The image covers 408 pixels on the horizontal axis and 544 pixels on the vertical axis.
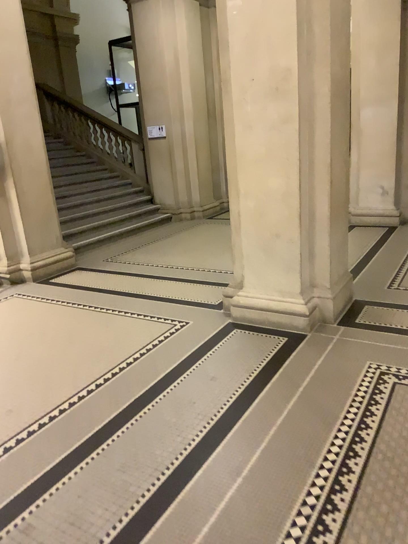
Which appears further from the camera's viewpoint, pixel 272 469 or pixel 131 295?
pixel 131 295

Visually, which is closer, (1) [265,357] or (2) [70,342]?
(1) [265,357]

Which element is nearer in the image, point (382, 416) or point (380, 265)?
point (382, 416)

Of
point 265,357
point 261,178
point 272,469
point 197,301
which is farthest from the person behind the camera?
point 197,301

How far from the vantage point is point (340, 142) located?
3.69 meters

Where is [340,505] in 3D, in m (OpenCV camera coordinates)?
(0.59, 1.04, 1.95)

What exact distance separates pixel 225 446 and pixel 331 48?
109 inches

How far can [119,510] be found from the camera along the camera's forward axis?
2.02 metres

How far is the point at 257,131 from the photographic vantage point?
3.45 metres

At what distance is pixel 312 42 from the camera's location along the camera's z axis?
3.22 metres

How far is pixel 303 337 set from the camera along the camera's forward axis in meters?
3.53

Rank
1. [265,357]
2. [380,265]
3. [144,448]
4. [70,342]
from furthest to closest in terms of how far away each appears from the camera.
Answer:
[380,265] → [70,342] → [265,357] → [144,448]

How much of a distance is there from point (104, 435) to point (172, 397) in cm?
50

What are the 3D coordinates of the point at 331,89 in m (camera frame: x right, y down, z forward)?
(0.95, -1.31, 3.34)

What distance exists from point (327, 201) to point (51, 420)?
8.52 feet

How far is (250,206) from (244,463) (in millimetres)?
2047

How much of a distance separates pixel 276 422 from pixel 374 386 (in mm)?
713

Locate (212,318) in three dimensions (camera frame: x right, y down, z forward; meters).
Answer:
(0.09, 0.48, 4.11)

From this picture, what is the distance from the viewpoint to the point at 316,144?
136 inches

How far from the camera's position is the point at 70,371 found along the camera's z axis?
331cm

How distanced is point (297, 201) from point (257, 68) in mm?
1043

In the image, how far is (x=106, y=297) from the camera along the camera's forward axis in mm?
4789

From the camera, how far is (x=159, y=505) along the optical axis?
2027mm
